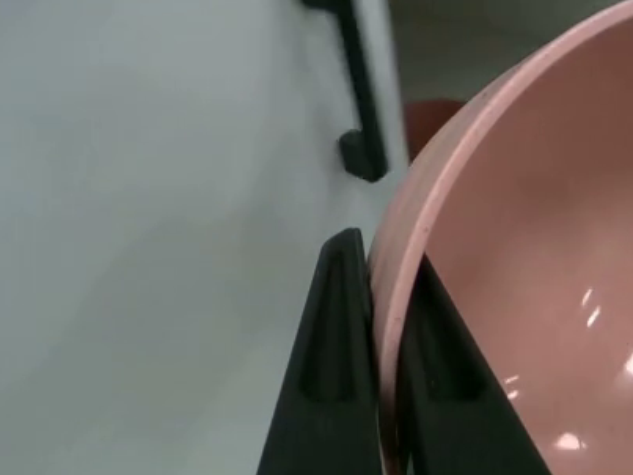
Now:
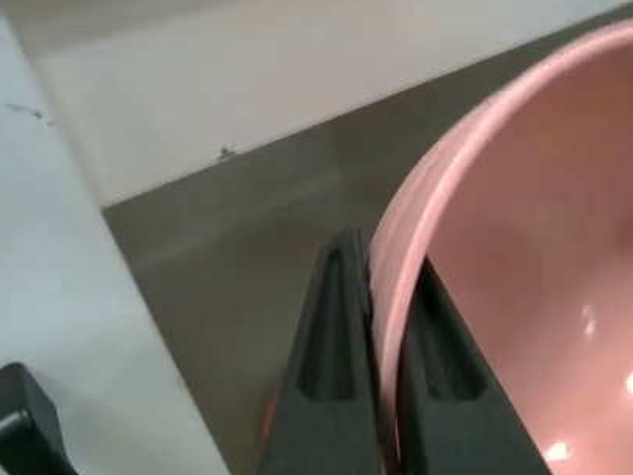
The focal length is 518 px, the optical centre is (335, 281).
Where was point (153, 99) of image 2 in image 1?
out of view
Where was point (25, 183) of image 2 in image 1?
out of view
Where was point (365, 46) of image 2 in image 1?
out of view
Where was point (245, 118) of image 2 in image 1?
out of view
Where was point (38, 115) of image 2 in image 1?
out of view
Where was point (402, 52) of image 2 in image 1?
out of view
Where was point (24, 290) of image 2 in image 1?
out of view
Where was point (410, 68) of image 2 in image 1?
out of view
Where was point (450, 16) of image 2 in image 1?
out of view
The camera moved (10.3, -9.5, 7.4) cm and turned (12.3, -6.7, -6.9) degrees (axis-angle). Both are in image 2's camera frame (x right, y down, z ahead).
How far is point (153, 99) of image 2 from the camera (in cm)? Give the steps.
Same point in image 1: out of view, so can't triangulate
Estimated depth: about 13.9 cm
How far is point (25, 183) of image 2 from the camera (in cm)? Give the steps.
Same point in image 1: out of view, so can't triangulate
Estimated depth: about 12.5 cm
